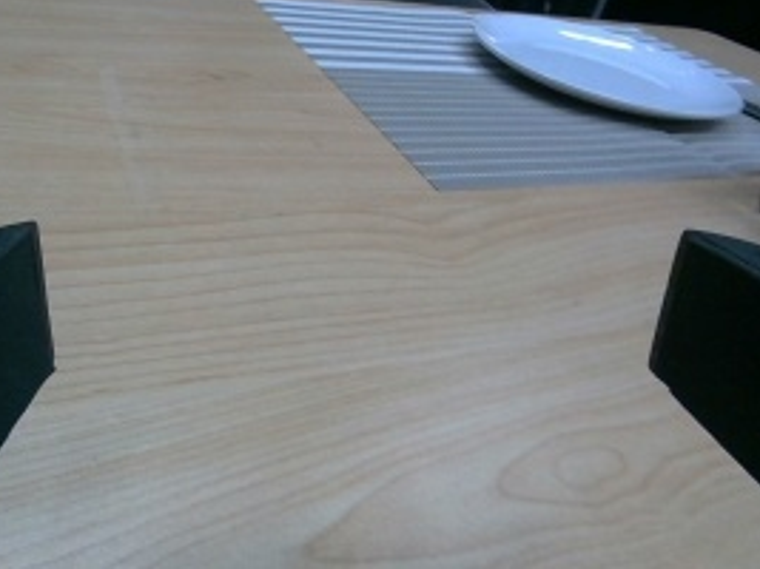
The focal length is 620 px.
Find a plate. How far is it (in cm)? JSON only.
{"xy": [610, 69], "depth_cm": 50.3}
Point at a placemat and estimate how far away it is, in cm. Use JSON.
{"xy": [488, 132], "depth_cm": 36.3}
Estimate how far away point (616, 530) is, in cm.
15.9
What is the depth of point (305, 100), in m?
0.36
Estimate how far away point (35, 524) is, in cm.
13.7
